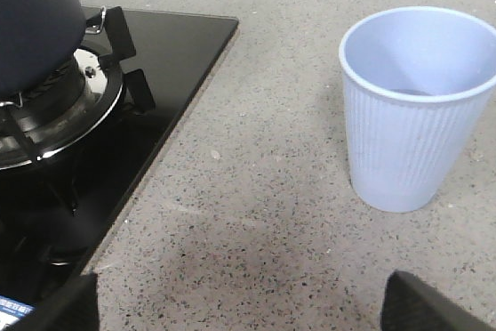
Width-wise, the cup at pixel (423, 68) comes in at 77mm.
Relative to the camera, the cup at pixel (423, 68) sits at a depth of 272mm.
